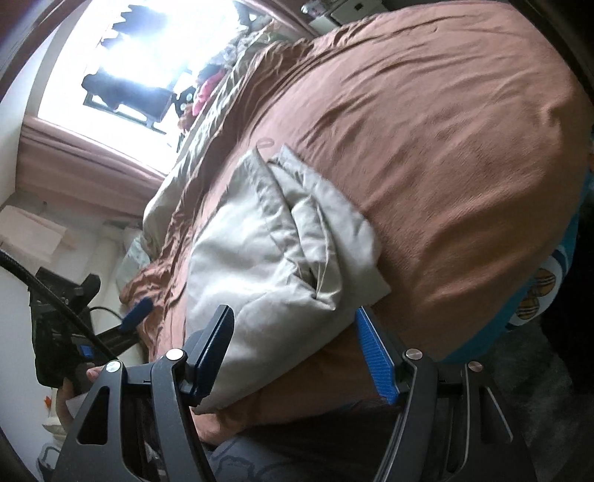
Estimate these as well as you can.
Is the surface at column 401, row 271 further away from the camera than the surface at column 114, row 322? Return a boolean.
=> False
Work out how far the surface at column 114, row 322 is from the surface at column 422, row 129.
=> About 161.7 centimeters
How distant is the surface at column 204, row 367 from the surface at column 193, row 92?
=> About 223.8 centimeters
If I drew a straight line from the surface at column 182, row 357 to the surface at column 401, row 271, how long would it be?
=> About 15.3 centimeters
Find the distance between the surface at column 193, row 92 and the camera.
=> About 153.8 centimeters
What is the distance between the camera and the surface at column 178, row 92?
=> About 152.4 centimeters
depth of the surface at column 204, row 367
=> About 7.3 centimeters
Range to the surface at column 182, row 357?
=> About 7.1 centimeters
